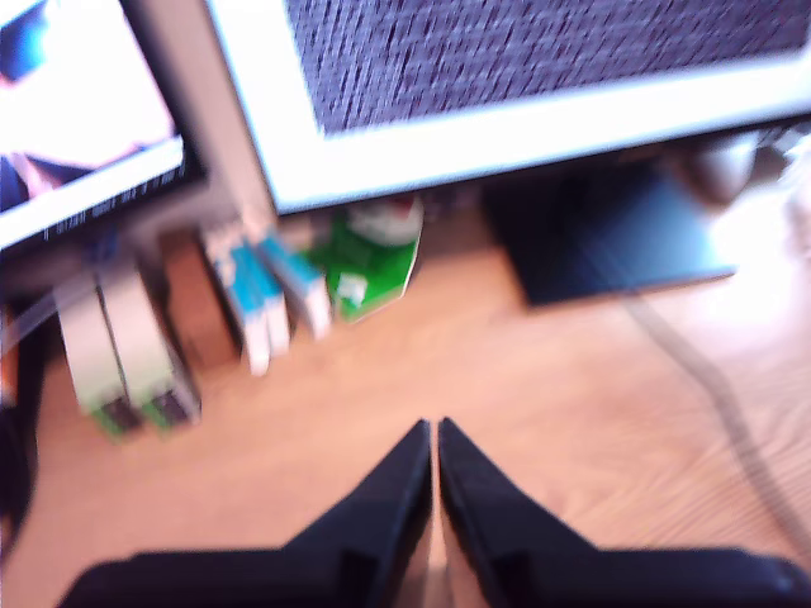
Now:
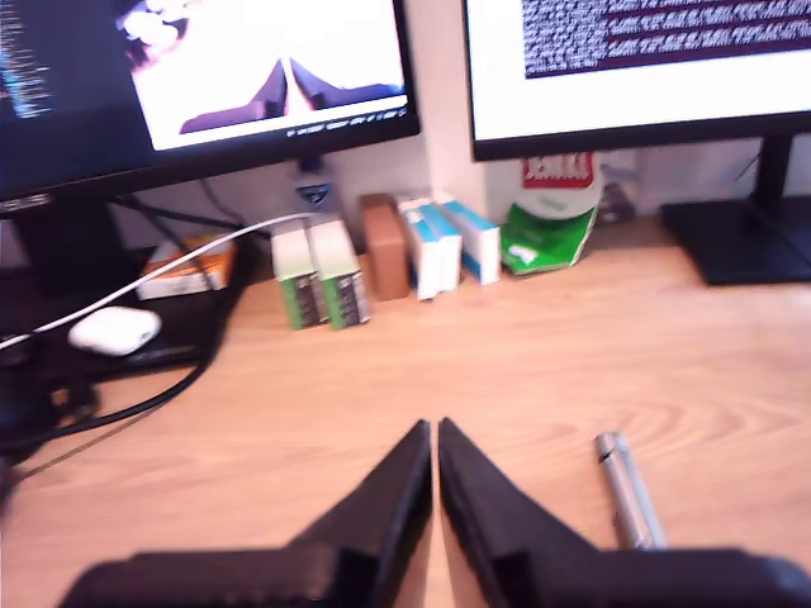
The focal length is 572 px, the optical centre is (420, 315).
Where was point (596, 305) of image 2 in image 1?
[433, 352]
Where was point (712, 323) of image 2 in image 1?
[538, 363]
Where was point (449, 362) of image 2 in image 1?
[297, 465]
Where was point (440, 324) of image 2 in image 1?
[280, 407]
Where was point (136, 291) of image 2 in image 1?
out of view
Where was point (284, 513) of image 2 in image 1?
out of view
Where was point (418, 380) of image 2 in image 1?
[268, 498]
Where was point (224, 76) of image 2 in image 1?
out of view
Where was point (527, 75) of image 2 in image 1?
[318, 125]
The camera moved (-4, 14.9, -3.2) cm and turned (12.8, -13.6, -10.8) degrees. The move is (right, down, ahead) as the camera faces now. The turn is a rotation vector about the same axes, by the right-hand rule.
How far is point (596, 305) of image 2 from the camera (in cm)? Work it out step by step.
In image 1: (433, 352)
Lens distortion: small
Corrected for the turn = (433, 352) rotated by (-12.8, 13.6, 10.8) degrees = (555, 503)
Shift in y = 503 - 305 = 198 px
Pixels from centre = 503 - 315 = 188 px
Depth = (focal length × move down - pixels from centre × move ahead) / shift = (572 × 14.9 - 188 × (-3.2)) / 198 = (8522.8 - (-601.6)) / 198 = 9124.4 / 198 = 46.1 cm
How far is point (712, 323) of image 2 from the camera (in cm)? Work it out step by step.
In image 1: (538, 363)
Lens distortion: small
Corrected for the turn = (538, 363) rotated by (-12.8, 13.6, 10.8) degrees = (674, 545)
Shift in y = 545 - 323 = 222 px
Pixels from centre = 545 - 315 = 230 px
Depth = (focal length × move down - pixels from centre × move ahead) / shift = (572 × 14.9 - 230 × (-3.2)) / 222 = (8522.8 - (-736)) / 222 = 9258.8 / 222 = 41.7 cm
